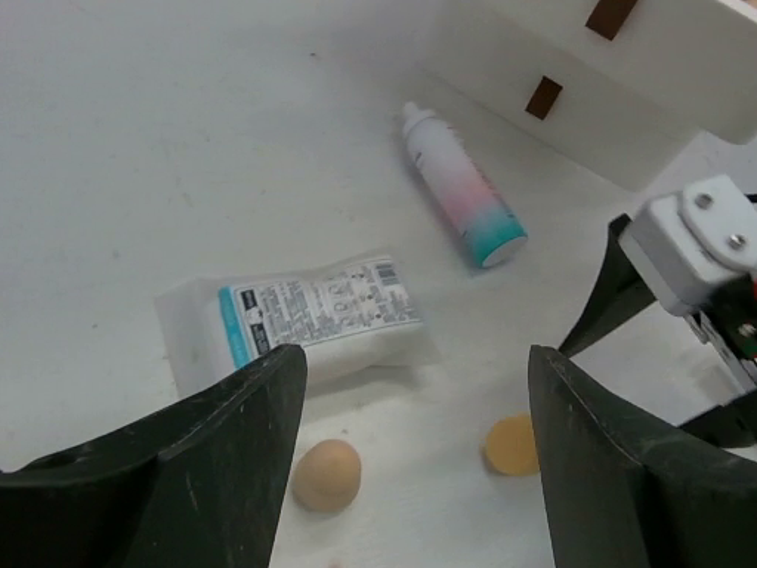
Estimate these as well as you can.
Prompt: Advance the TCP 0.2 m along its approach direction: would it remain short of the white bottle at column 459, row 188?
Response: Yes.

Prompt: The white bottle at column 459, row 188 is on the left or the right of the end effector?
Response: Right.

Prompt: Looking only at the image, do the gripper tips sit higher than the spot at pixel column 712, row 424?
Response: Yes.

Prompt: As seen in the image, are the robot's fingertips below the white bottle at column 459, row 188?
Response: Yes.

